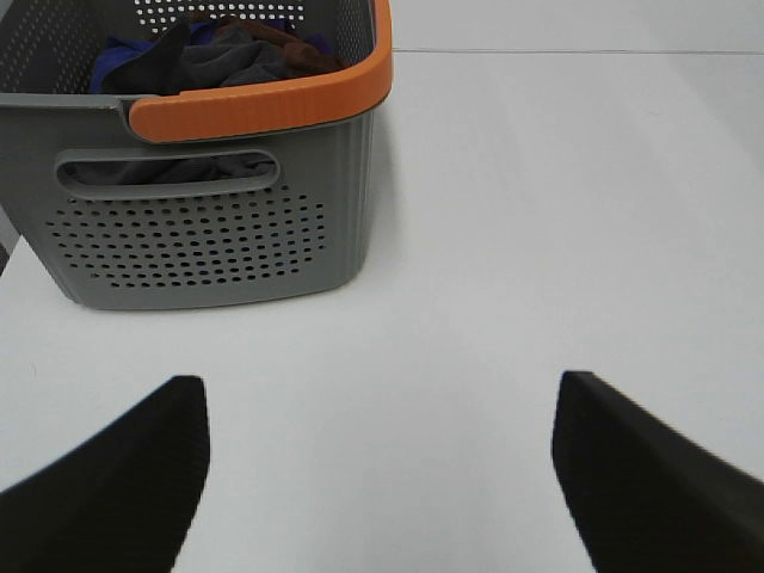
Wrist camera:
Compared with the jaws, is the grey perforated basket at (202, 240) on the left or the right? Left.
how far is the grey perforated basket at (202, 240) in front of gripper along the direction its pointing 26 centimetres.
